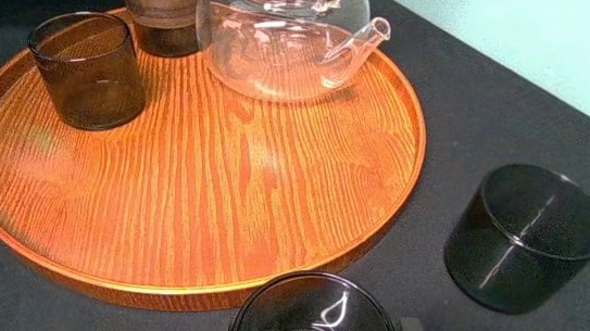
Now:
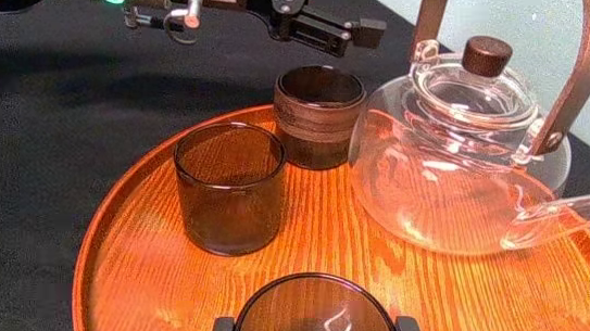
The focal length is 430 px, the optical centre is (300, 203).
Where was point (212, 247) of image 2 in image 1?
[86, 125]
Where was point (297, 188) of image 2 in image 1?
[159, 73]
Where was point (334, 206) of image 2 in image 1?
[193, 82]
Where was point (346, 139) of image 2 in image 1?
[193, 22]
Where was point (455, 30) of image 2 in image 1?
out of view
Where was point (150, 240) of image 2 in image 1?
[28, 128]
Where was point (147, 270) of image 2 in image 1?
[29, 150]
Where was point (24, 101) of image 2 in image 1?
out of view
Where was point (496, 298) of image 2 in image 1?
[325, 128]
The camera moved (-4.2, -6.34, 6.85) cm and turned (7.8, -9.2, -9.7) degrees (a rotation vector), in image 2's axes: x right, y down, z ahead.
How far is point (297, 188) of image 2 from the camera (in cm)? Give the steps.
Match in image 1: (159, 73)
Lens distortion: small
Corrected for the turn = (159, 73) rotated by (-7.8, 9.2, 9.7) degrees = (253, 123)
Shift in y = 123 - 188 = -65 px
Pixels from centre = 123 - 203 = -80 px
Depth = (focal length * move down - pixels from centre * move ahead) / shift = (430 * (-6.34) - (-80) * 6.85) / (-65) = (-2726.2 - (-548)) / (-65) = -2178.2 / (-65) = 33.5 cm
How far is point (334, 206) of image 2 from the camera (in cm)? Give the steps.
Match in image 1: (193, 82)
Lens distortion: small
Corrected for the turn = (193, 82) rotated by (-7.8, 9.2, 9.7) degrees = (282, 135)
Shift in y = 135 - 206 = -71 px
Pixels from centre = 135 - 203 = -68 px
Depth = (focal length * move down - pixels from centre * move ahead) / shift = (430 * (-6.34) - (-68) * 6.85) / (-71) = (-2726.2 - (-465.8)) / (-71) = -2260.4 / (-71) = 31.8 cm
